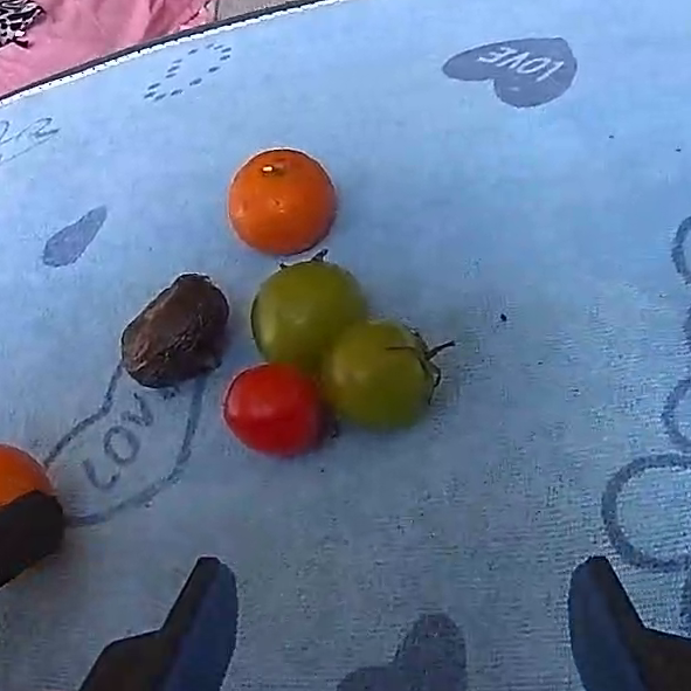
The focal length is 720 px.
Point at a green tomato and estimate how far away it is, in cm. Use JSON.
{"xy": [303, 305], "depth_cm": 20.2}
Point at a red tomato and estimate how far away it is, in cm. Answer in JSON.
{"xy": [271, 405], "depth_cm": 19.1}
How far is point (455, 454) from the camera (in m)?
0.192
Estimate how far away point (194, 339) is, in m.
0.215
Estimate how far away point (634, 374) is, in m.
0.193
